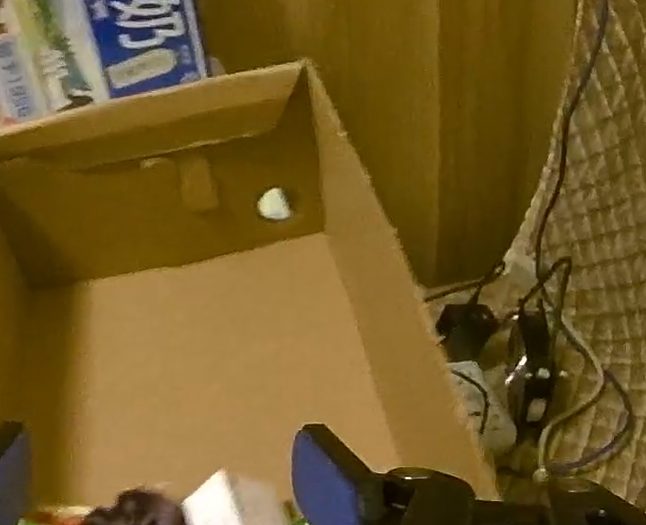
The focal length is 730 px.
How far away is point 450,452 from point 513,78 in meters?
0.734

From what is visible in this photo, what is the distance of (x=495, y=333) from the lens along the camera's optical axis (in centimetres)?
80.8

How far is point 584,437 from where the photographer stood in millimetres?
759

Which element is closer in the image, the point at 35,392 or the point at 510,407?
the point at 35,392

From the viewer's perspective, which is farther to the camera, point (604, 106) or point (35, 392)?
point (604, 106)

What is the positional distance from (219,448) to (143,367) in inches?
3.01

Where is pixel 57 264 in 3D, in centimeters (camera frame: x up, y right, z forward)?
(-0.2, -17.6, 47.6)

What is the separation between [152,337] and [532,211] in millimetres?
579

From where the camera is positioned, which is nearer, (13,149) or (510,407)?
(13,149)

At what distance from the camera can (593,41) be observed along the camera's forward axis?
740 mm

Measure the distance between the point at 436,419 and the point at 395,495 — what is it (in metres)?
0.176

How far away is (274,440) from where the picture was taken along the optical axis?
1.289ft

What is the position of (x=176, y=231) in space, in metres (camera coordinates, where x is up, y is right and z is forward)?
(0.020, -0.094, 0.477)

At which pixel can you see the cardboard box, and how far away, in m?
(374,209), 0.323 m

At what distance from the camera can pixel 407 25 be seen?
80.3 cm

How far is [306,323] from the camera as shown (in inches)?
17.80

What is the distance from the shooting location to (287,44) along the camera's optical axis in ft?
2.521

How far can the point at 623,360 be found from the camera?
794 millimetres
